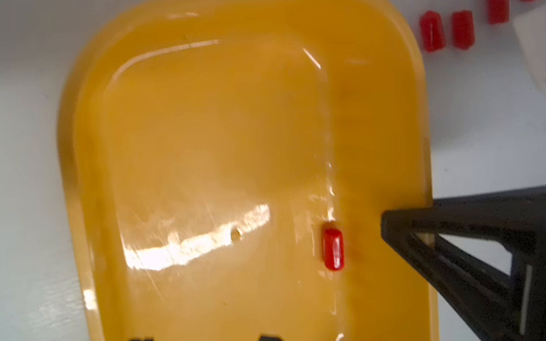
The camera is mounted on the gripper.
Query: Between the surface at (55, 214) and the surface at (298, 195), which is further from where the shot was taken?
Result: The surface at (298, 195).
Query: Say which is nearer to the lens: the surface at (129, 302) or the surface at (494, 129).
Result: The surface at (129, 302).
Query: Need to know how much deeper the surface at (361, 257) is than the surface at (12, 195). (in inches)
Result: 2.6 inches.
